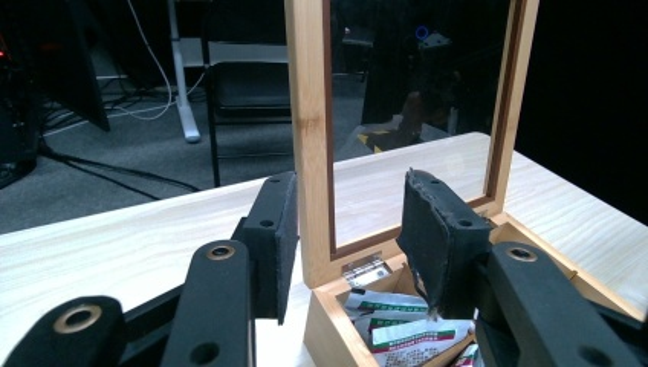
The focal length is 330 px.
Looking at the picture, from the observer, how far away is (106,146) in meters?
1.51

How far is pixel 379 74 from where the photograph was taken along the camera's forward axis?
0.740ft

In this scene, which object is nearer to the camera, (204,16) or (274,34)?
(204,16)

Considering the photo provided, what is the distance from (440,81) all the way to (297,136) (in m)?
0.13

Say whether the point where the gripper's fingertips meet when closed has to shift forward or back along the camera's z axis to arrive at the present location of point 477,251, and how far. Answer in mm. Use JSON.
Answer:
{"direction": "back", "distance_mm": 36}

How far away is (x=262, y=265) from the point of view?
3.04 inches

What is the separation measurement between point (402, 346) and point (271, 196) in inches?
6.71

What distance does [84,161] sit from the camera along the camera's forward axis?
1386mm

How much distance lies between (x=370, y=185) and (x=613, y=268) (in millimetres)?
365

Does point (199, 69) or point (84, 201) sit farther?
point (199, 69)

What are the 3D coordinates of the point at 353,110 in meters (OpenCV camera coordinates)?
(0.020, -0.049, 0.223)

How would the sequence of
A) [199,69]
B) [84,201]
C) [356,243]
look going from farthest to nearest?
[199,69] → [84,201] → [356,243]

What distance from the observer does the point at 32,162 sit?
1313 millimetres

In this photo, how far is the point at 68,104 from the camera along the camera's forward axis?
58.73 inches

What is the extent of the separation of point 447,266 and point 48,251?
38.6cm

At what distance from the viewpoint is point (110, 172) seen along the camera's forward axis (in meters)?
1.37

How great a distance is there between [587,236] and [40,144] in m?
1.85

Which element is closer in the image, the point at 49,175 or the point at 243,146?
the point at 49,175

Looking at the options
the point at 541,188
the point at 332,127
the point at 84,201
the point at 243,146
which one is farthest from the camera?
the point at 243,146

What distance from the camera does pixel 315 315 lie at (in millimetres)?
246

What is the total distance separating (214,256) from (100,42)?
85.12 inches

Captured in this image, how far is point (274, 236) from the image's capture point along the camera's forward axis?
0.249 feet

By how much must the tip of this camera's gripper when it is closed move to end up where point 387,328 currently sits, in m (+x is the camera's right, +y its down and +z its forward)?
(0.030, 0.083, 0.093)

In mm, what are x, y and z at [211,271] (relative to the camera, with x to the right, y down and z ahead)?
(-22, 17, 64)

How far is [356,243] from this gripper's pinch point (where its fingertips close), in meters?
0.15

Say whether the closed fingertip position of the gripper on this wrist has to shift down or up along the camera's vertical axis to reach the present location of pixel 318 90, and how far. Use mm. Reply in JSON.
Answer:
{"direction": "up", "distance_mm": 63}

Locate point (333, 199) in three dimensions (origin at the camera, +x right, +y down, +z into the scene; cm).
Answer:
(0.7, 1.1, 23.0)
